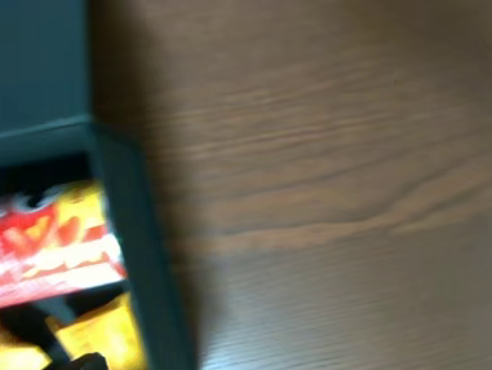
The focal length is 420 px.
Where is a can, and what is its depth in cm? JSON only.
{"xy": [22, 247], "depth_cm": 21.3}
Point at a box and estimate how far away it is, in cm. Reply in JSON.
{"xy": [3, 135], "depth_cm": 20.9}
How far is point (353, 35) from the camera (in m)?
0.31
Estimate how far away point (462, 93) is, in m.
0.33
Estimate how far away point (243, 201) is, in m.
0.31
